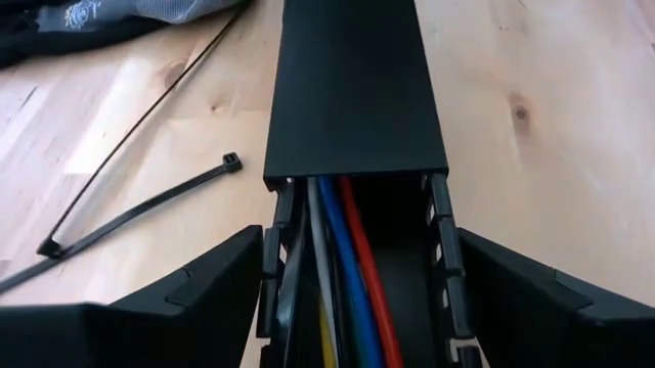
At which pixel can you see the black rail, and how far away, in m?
(353,93), 0.107 m

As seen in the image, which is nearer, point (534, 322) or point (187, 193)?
point (534, 322)

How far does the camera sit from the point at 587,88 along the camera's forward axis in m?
0.15

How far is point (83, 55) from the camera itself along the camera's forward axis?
0.723 ft

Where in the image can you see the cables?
(348, 267)

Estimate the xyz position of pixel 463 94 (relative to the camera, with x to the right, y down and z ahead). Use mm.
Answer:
(65, -45, 162)

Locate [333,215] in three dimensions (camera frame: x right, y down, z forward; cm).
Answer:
(0.1, 0.9, 10.5)

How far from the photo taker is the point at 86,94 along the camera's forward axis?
200mm

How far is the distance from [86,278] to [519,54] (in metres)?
0.23

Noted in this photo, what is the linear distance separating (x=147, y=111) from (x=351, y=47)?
0.410 feet

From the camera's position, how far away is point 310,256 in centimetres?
10.3

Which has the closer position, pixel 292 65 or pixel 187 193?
pixel 292 65

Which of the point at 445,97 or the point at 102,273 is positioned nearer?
the point at 102,273

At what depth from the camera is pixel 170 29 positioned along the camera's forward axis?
0.731ft

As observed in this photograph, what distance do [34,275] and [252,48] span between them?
0.16 meters

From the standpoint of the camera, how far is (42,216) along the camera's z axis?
0.16 m

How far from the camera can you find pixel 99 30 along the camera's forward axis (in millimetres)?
215

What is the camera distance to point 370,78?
11.0 cm

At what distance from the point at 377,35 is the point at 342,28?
0.045ft
